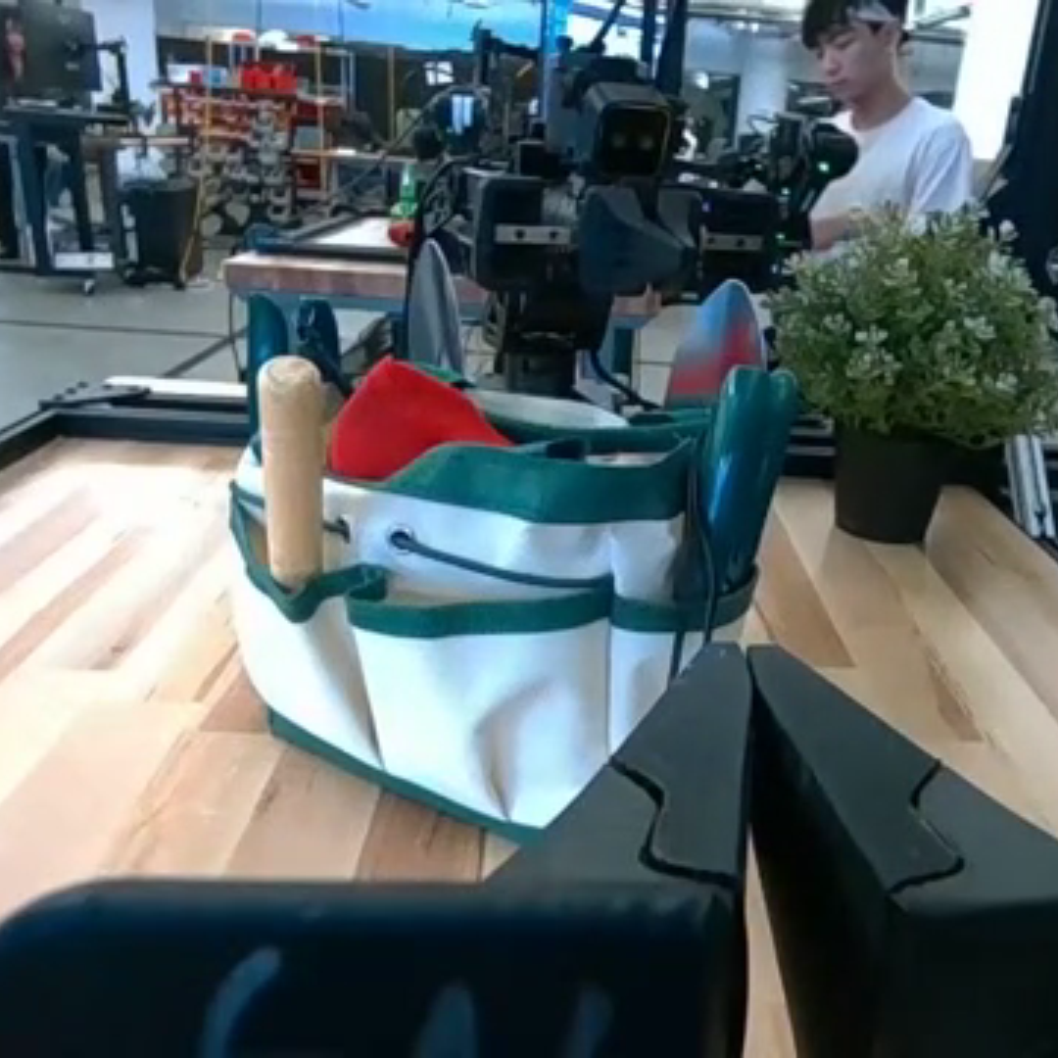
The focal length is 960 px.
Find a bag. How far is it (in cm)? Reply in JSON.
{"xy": [468, 659], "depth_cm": 30.4}
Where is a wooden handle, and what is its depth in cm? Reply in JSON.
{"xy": [286, 380], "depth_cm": 26.4}
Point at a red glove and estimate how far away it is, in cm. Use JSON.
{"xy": [404, 412], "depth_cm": 34.3}
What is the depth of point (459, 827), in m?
0.36
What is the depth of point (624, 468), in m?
0.30
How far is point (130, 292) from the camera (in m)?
5.27
